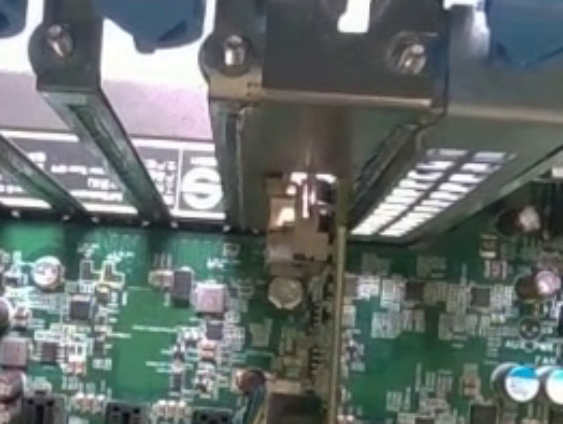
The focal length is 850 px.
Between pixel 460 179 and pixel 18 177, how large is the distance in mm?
84

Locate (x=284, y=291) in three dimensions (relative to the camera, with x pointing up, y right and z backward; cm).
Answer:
(-1.9, 0.1, -20.5)

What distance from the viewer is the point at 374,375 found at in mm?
205

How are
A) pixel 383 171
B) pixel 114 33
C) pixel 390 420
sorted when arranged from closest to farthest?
pixel 114 33
pixel 383 171
pixel 390 420

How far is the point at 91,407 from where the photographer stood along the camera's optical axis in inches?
7.89

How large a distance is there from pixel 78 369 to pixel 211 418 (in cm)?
3.6

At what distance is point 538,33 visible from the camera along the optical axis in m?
0.094

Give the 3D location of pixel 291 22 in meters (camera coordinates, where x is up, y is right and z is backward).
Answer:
(0.022, 0.001, -0.102)

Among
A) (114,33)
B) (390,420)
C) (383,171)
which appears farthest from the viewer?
(390,420)

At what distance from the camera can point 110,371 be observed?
0.203 metres

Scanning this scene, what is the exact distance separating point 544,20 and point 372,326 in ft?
0.408

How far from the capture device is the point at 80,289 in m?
0.206

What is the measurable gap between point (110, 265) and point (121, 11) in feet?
0.402

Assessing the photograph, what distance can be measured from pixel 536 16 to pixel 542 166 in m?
0.039

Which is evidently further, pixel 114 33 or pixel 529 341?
pixel 529 341

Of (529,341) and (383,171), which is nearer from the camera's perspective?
(383,171)

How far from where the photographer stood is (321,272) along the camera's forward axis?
20.5 cm

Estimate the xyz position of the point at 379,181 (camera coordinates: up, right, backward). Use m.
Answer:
(0.004, 0.015, -0.140)

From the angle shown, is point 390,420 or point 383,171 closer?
point 383,171

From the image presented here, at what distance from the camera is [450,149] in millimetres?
116

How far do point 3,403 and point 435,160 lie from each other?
12.5 cm

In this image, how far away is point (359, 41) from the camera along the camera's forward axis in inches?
4.00

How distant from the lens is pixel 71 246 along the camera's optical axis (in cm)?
20.7
